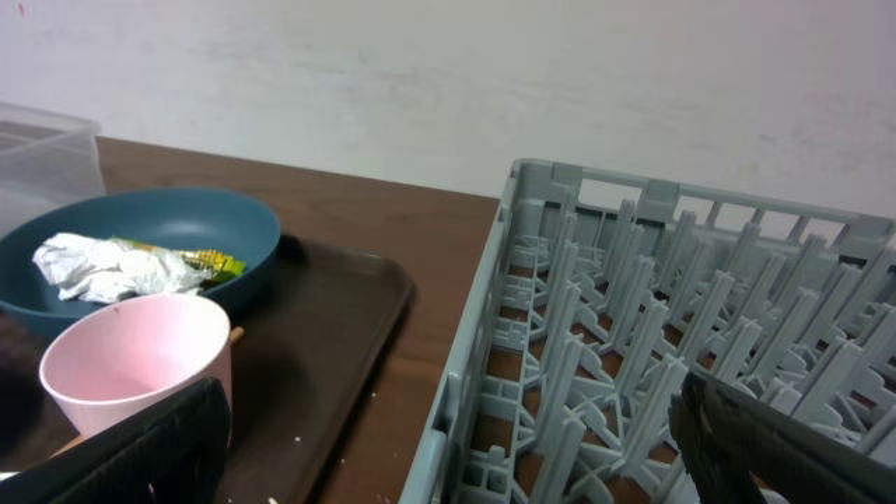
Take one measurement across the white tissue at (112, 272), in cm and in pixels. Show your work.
True size ≈ 11.9 cm
Endpoints: (34, 263), (198, 283)
Size in the image = √((198 − 34)² + (283 − 263)²) = 165 px
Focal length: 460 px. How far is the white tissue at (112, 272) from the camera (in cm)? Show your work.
Distance from the camera = focal length × true size / size in the image = 460 × 11.9 / 165 = 33.2 cm
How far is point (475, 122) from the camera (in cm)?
57.5
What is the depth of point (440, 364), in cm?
34.1
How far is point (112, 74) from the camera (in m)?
0.631
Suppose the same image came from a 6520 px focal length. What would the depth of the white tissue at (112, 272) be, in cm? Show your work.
Distance from the camera = focal length × true size / size in the image = 6520 × 11.9 / 165 = 470.2 cm
